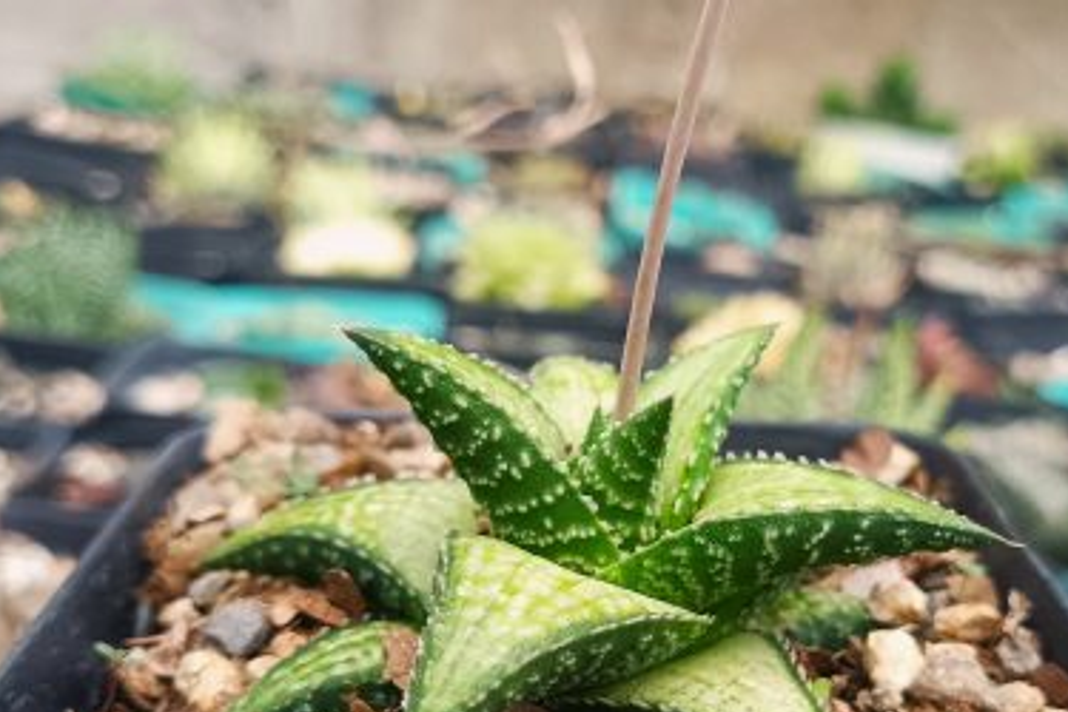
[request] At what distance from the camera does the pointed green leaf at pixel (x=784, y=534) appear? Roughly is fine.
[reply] About 14 cm
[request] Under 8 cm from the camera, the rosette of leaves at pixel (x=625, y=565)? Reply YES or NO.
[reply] NO
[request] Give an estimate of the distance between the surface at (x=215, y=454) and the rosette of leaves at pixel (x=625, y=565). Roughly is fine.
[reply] About 5 cm
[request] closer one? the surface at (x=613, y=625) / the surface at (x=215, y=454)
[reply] The surface at (x=613, y=625)
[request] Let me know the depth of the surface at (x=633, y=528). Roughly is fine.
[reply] About 15 cm
